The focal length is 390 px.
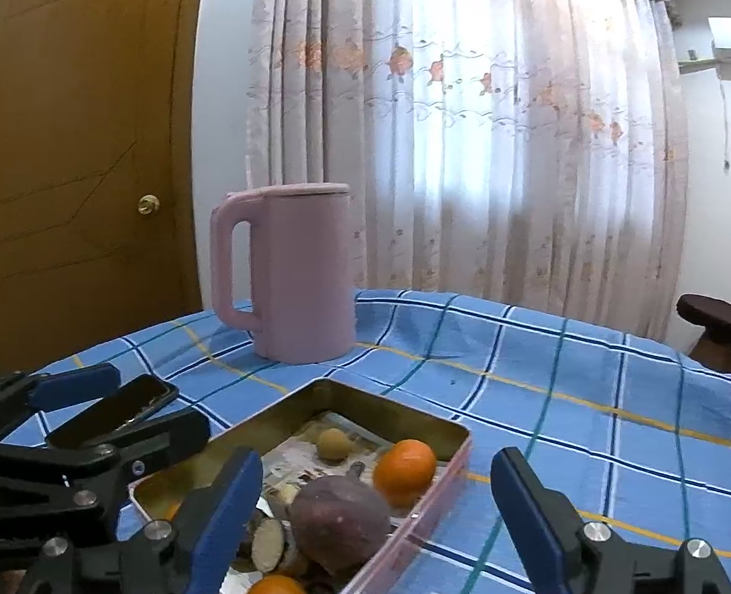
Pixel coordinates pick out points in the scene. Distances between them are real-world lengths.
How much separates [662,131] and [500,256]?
1430 millimetres

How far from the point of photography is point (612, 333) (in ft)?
1.287

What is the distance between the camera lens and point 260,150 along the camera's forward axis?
3.052 feet

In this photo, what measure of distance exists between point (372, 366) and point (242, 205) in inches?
9.52

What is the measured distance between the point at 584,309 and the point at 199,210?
1634 mm

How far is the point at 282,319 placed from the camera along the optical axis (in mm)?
457

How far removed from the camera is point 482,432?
12.74 inches

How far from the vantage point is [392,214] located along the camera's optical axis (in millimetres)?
1140

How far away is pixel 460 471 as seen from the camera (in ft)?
0.787

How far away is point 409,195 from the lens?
113.8 centimetres

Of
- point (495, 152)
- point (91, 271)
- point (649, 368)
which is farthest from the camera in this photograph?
point (495, 152)

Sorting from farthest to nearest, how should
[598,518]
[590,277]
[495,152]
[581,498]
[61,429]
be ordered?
1. [590,277]
2. [495,152]
3. [61,429]
4. [581,498]
5. [598,518]

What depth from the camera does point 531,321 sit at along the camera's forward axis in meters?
0.442

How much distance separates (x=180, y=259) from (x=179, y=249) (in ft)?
0.093

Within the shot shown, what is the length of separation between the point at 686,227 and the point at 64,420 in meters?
2.835

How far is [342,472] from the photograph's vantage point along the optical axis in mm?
277

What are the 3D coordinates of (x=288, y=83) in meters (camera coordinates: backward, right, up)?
(-0.918, -0.206, 0.584)

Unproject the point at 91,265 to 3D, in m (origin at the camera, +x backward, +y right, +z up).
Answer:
(-0.879, -0.764, 0.115)

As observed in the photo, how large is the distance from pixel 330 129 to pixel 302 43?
27.5 centimetres

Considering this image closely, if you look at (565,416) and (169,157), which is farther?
(169,157)

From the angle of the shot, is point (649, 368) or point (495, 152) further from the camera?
point (495, 152)

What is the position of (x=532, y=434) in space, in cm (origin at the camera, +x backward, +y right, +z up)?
(-31.5, 15.5, -12.3)
